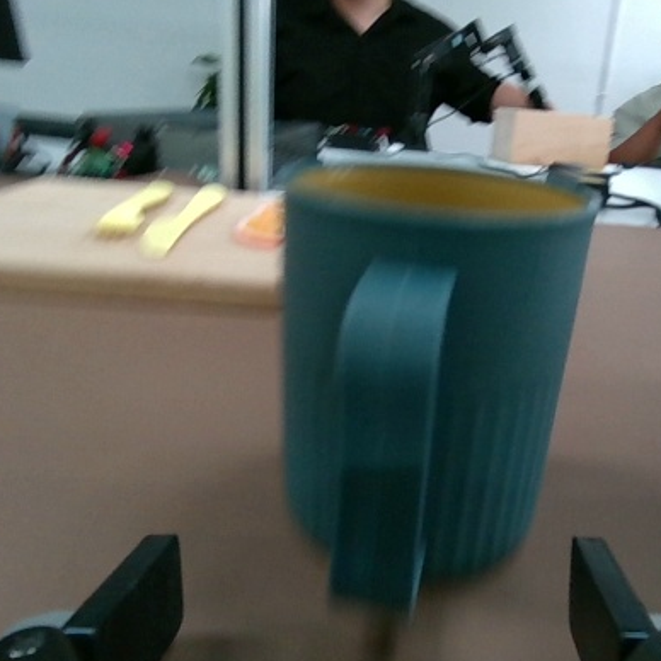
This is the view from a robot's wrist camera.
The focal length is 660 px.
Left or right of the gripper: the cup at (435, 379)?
Right
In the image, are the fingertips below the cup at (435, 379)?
Yes
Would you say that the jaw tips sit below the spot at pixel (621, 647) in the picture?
No
